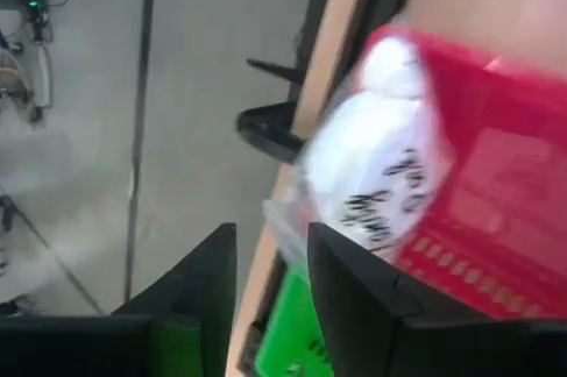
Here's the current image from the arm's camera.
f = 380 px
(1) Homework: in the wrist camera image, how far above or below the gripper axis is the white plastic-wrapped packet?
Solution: up by 1.2 centimetres
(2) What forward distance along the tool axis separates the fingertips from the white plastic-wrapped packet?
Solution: ~3.4 centimetres
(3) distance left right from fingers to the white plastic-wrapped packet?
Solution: right by 3.7 centimetres
